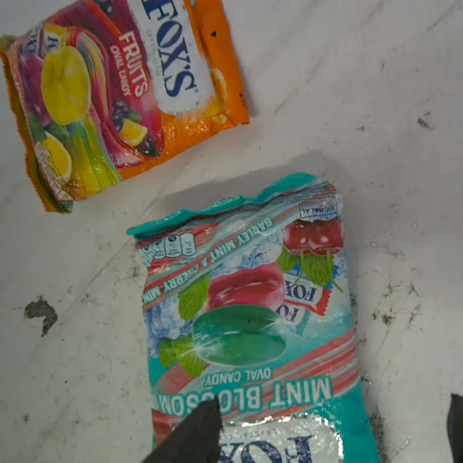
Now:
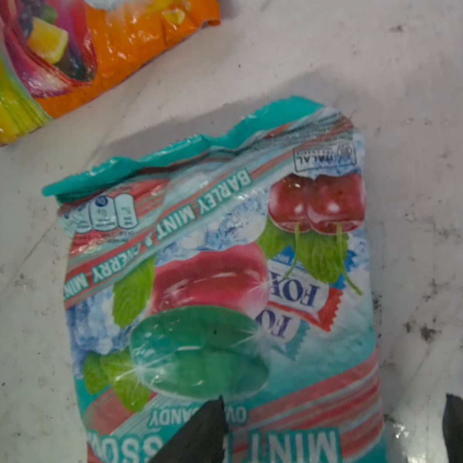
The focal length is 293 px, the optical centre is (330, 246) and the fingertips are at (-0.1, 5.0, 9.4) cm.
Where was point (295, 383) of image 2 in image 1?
[303, 350]
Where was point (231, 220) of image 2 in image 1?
[259, 248]
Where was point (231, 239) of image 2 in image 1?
[259, 261]
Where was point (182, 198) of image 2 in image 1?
[227, 235]
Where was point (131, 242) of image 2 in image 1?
[191, 264]
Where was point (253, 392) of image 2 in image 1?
[275, 358]
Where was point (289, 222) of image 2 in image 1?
[297, 249]
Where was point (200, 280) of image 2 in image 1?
[239, 287]
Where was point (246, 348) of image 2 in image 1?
[270, 330]
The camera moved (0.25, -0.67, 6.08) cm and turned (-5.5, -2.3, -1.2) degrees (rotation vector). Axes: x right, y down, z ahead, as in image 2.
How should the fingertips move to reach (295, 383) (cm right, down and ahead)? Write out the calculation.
In image 1: (303, 350)
Lens distortion: small
Without the rotation = (303, 350) rotated by (5.5, 2.3, 1.2) degrees = (314, 319)
Parallax in y = 319 − 383 = -64 px
Pixels from centre = 319 − 246 = 73 px
Depth = (focal length × move down − pixels from centre × move ahead) / parallax = (293 × (-0.67) − 73 × 6.08) / (-64) = (-196.31 − 443.84) / (-64) = -640.15 / (-64) = 10.0 cm
Right of the camera ≈ -1.2 cm
Down from the camera ≈ 4.4 cm
Offset = (right, down, depth) − fingertips = (-1.2, 4.4, 10.0) − (-0.1, 5.0, 9.4) = (-1.1, -0.6, 0.6) cm
Between the fingers? maybe
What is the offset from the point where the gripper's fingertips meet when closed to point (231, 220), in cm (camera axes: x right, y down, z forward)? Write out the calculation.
In image 1: (259, 248)
Lens distortion: small
Without the rotation = (259, 248) rotated by (5.5, 2.3, 1.2) degrees = (271, 219)
Parallax in x = 271 − 231 = 40 px
Pixels from centre = 271 − 330 = -59 px
Depth = (focal length × move right − pixels from centre × move ahead) / parallax = (293 × 0.25 − (-59) × 6.08) / 40 = (73.25 − (-358.72)) / 40 = 431.97 / 40 = 10.8 cm
Right of the camera = (x − centre x) × depth / focal length = (231 − 330) × 10.8 / 293 = -3.6 cm
Down from the camera = (y − centre y) × depth / focal length = (220 − 246) × 10.8 / 293 = -1.0 cm
Offset = (right, down, depth) − fingertips = (-3.6, -1.0, 10.8) − (-0.1, 5.0, 9.4) = (-3.5, -6.0, 1.4) cm
Between the fingers? no
